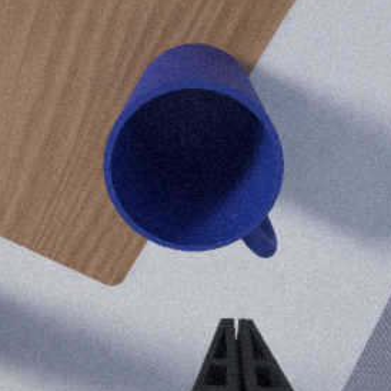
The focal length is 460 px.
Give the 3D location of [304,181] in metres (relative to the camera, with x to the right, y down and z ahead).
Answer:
(0.072, -0.006, 0.300)

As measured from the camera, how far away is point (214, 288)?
0.334 m

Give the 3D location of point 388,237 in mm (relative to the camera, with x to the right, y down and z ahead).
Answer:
(135, 31, 316)

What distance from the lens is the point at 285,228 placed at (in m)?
0.313

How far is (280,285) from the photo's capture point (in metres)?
0.332

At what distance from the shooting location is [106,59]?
0.270 metres

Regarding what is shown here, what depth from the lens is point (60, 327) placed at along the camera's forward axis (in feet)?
1.147

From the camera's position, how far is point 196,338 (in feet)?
1.160

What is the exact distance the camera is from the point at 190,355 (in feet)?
1.184

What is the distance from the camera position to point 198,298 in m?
0.338

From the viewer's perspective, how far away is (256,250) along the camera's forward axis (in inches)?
8.44
